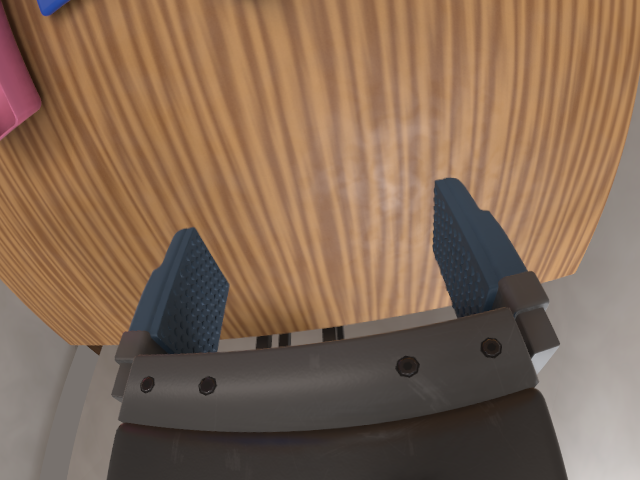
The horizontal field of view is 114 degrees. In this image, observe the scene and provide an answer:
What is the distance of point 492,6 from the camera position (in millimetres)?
227

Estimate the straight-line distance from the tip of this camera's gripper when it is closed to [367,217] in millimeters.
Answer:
284

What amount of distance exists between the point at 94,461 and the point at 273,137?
6.524 ft

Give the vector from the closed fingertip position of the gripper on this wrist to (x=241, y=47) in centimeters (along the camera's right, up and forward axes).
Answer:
(-7.4, 18.1, 13.0)

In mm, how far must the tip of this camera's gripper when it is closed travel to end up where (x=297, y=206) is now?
265

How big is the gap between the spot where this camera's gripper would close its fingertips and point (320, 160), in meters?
0.236

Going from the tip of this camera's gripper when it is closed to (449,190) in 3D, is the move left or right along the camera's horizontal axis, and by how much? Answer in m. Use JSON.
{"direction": "right", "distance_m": 0.046}

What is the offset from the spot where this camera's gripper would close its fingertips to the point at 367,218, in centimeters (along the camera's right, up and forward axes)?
(6.1, 2.7, 27.7)

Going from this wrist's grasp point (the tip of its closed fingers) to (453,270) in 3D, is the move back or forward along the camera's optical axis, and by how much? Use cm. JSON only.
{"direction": "back", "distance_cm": 2.6}

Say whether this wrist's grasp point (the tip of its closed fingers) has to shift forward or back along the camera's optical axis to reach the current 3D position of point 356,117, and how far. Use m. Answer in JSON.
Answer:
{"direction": "forward", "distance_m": 0.185}

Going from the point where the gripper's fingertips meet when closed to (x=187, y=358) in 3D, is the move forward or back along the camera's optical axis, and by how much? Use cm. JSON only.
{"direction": "back", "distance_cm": 6.1}

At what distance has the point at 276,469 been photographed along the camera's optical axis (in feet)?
0.156

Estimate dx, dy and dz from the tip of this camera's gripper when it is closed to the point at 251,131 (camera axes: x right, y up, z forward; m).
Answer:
(-0.072, 0.114, 0.191)

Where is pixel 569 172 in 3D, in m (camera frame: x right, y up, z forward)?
(0.357, 0.097, 0.358)

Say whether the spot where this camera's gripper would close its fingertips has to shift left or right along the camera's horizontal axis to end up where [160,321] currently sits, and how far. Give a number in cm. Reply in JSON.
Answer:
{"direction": "left", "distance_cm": 4.9}

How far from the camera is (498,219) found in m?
0.415

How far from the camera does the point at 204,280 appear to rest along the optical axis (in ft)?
0.405

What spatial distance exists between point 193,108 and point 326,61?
5.66 inches

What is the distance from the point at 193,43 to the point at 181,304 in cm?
26.8

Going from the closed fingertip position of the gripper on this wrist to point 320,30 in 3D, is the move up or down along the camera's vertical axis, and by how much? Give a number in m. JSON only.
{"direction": "up", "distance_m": 0.192}
